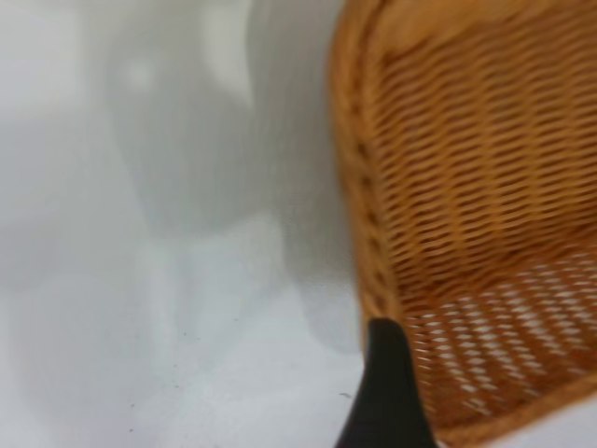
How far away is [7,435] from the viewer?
0.967 ft

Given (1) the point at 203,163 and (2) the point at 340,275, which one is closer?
(1) the point at 203,163

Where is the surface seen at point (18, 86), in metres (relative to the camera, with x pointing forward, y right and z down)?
(0.239, -0.119, -0.060)

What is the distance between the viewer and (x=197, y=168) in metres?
0.273

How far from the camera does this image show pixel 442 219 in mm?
288

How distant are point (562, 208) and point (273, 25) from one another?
174 millimetres

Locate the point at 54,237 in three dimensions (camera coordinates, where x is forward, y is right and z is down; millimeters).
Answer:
(266, -116, 3)

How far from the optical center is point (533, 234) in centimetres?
30.4

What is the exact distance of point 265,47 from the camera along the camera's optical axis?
26.1cm

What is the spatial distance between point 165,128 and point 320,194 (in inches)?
3.32

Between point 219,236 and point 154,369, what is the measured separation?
3.21 inches

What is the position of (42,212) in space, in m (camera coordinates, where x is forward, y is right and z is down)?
(0.260, -0.118, -0.008)

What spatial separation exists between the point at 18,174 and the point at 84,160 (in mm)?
28

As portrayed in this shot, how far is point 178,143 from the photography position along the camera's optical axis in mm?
266

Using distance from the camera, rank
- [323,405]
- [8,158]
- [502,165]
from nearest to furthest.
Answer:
[8,158]
[502,165]
[323,405]

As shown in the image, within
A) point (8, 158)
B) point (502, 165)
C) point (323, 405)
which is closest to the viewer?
point (8, 158)

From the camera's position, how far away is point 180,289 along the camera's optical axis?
0.961ft

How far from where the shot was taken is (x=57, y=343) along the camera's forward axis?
28.5cm

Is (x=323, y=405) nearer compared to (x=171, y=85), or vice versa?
(x=171, y=85)

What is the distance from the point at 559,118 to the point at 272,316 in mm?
178

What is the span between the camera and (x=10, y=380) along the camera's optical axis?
28.5 centimetres

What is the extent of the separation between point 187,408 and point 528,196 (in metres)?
0.216
